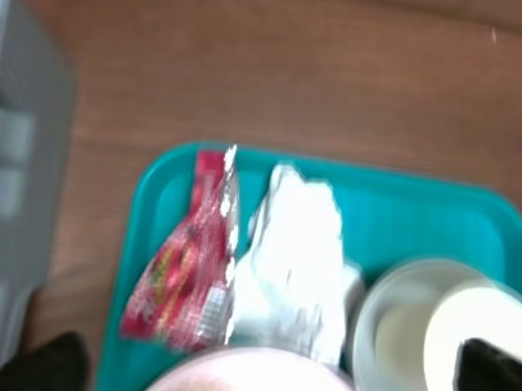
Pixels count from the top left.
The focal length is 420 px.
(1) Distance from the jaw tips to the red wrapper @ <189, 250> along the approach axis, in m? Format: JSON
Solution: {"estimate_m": 0.166}
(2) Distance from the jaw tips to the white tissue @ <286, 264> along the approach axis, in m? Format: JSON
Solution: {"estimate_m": 0.161}
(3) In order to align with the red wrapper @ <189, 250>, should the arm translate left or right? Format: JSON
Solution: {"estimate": "left"}
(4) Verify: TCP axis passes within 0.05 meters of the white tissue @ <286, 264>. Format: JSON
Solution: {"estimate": false}
